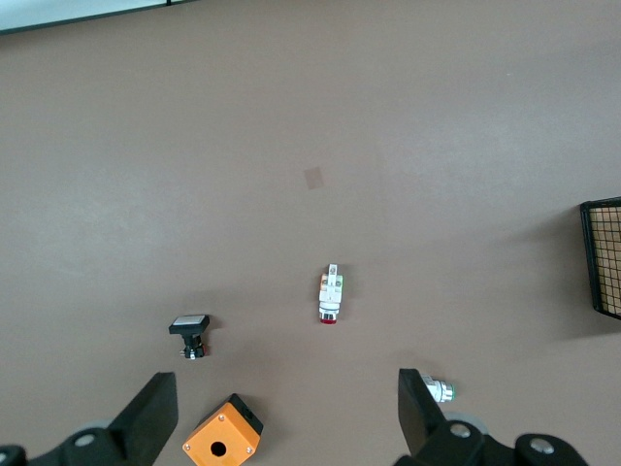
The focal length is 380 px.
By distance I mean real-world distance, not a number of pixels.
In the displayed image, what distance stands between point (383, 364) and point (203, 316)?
0.904ft

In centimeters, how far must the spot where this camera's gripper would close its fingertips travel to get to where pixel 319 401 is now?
44.0

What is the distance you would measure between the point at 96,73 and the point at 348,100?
0.38m

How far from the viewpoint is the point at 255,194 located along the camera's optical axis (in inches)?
21.66

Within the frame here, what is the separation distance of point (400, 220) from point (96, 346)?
501 mm

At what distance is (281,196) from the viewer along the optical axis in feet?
1.80

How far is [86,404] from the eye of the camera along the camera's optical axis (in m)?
0.58

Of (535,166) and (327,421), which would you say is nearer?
(535,166)

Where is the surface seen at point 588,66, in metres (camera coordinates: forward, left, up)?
(0.514, -0.379, 0.235)

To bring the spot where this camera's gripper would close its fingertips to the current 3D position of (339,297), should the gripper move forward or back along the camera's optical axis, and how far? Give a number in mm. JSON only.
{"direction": "forward", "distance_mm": 354}

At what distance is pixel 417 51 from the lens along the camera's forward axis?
52.5cm

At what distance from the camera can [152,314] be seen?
1.870ft

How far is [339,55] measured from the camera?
53.2cm

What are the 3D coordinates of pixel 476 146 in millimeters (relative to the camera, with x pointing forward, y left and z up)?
(529, -231, 129)

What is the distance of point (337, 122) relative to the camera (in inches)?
21.16

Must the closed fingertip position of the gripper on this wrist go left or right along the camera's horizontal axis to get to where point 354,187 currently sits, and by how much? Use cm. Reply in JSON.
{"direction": "right", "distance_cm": 6.9}

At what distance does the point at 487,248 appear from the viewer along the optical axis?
0.54 m

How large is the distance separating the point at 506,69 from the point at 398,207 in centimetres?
24.3

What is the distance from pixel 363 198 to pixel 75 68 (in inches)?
18.45

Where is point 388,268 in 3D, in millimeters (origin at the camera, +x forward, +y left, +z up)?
(546, -109, -45)

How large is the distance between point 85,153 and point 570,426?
82.1 centimetres

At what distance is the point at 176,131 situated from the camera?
551mm

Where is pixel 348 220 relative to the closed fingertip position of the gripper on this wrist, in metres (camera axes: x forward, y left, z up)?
(0.381, -0.061, 0.086)
